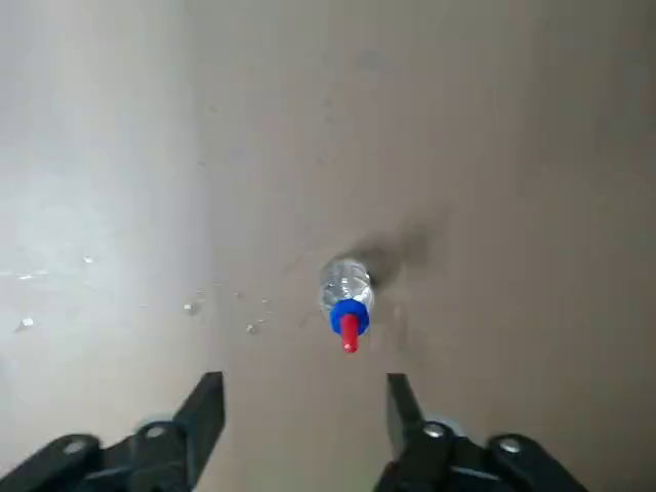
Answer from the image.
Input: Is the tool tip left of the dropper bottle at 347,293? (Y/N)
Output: Y
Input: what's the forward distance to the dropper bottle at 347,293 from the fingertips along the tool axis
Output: Looking down the gripper's axis, the fingertips are behind the dropper bottle at 347,293 by 22.1 centimeters.
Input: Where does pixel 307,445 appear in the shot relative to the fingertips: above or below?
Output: Pixel 307,445 appears below the fingertips in the shot.
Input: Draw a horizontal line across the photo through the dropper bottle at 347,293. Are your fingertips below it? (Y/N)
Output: Y.
